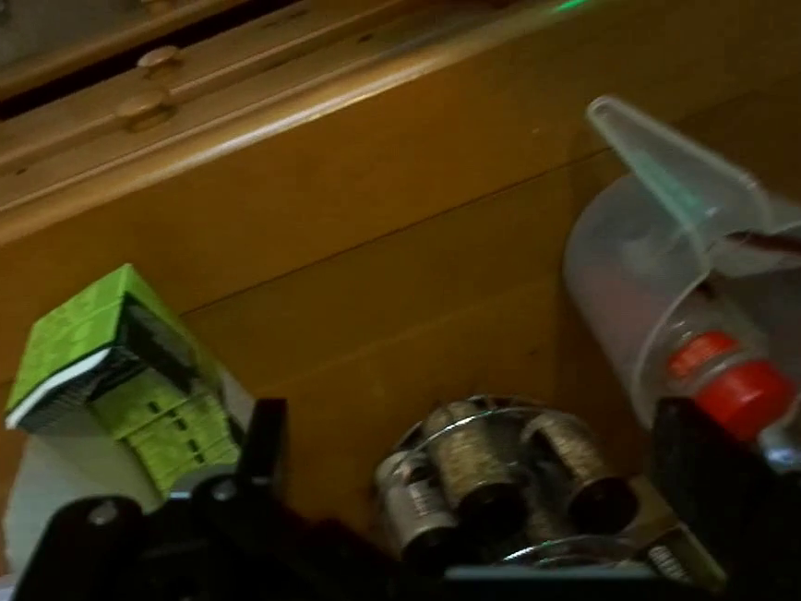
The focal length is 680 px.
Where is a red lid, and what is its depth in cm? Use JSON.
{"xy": [748, 398], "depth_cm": 34.1}
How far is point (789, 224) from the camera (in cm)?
31.4
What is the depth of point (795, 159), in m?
0.431
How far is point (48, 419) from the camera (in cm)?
33.3
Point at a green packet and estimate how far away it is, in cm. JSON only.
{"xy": [116, 363], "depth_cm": 32.8}
